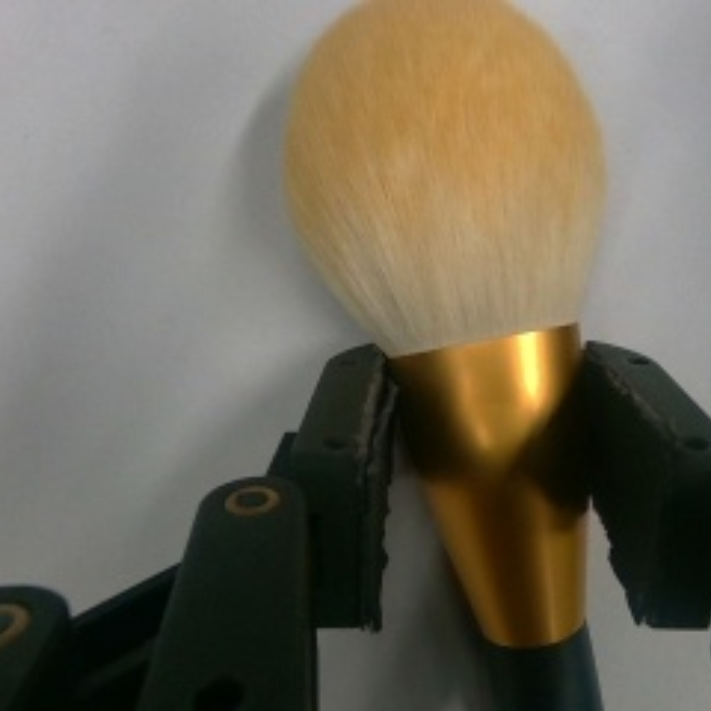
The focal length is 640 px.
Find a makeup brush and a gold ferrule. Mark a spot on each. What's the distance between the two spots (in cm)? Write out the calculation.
Makeup brush: pixel (445, 155), depth ≈ 7.0 cm
Gold ferrule: pixel (487, 422), depth ≈ 7.9 cm
Gap in the image plane ≈ 3.0 cm
Depth gap = 7.9 − 7.0 = 0.9 cm
Total distance = √(gap in the image plane² + depth gap²) = √(3.0² + 0.9²) = 3.1 cm
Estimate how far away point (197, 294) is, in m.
0.105
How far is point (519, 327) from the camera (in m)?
0.077
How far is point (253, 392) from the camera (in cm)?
10.6
